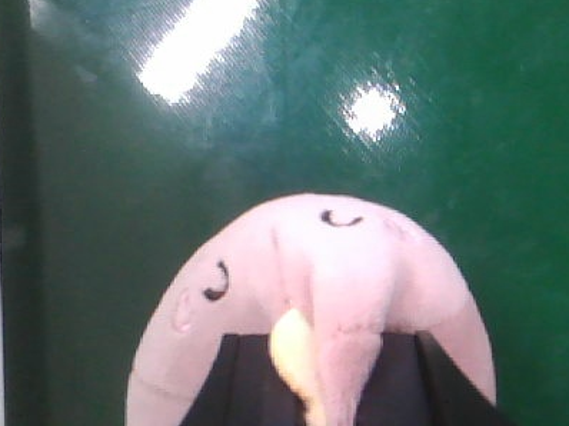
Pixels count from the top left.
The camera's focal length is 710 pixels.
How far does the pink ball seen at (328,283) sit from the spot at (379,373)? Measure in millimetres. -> 19 millimetres.
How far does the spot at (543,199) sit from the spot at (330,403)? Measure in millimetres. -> 99 millimetres.
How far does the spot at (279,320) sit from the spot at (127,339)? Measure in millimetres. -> 91 millimetres.
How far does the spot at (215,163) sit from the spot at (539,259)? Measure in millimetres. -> 91 millimetres.
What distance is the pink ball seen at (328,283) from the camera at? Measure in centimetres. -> 11.5 centimetres.
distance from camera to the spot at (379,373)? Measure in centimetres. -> 10.2 centimetres.
